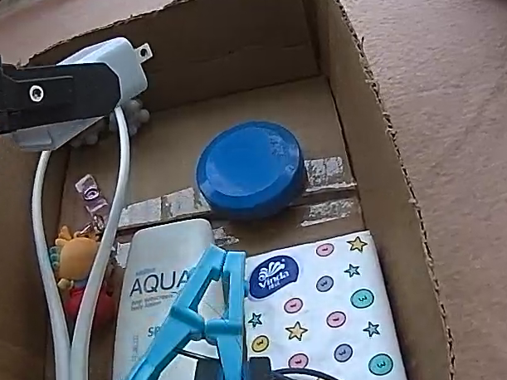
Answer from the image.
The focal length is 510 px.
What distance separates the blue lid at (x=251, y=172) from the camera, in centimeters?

22.8 centimeters.

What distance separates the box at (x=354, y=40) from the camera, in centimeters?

19.4 centimeters.

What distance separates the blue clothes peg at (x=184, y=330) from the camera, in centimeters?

12.2 centimeters.

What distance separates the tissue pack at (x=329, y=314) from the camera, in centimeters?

17.4 centimeters.

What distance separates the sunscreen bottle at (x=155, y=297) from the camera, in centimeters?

19.5 centimeters.

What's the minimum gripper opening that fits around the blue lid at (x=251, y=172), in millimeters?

50 millimeters.

